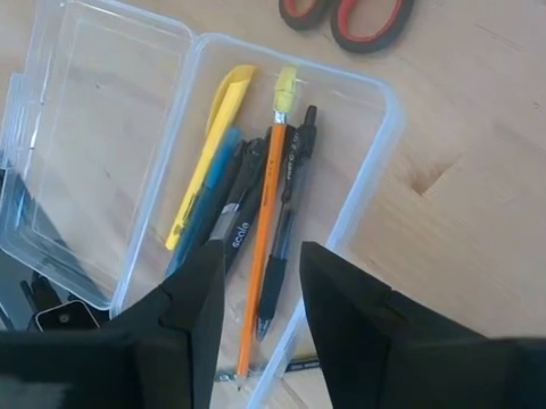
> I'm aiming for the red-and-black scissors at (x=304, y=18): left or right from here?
Easy: right.
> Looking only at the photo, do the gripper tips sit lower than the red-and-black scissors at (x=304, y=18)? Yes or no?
Yes.
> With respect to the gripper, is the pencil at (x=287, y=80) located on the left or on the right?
The pencil at (x=287, y=80)? right.
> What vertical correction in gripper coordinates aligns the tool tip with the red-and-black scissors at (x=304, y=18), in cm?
It's 8.1 centimetres up in the gripper's frame.
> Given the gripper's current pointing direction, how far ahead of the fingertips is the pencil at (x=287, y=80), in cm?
Looks like 11.0 centimetres.
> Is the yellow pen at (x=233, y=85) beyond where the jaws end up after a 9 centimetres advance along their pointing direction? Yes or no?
Yes
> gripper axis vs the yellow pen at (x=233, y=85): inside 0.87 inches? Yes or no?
No
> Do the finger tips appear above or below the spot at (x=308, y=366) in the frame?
The finger tips appear above the spot at (x=308, y=366) in the frame.
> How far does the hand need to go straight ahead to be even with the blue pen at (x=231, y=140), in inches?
5.3 inches forward.
